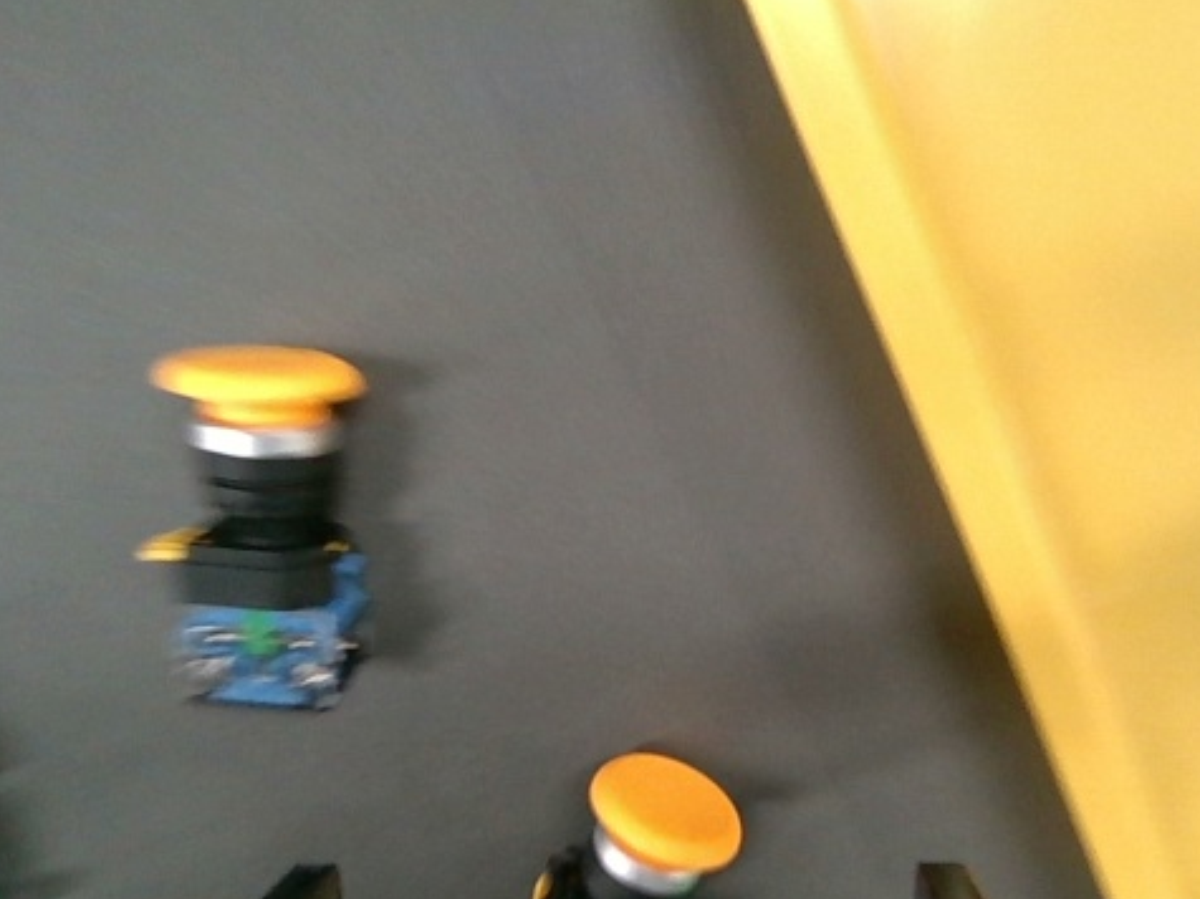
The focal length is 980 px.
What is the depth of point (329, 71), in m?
0.208
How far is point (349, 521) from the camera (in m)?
0.235
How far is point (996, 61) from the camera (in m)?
0.208
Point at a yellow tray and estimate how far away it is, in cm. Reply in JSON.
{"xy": [1153, 185], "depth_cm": 21.6}
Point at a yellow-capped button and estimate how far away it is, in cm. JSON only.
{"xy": [670, 816], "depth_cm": 23.1}
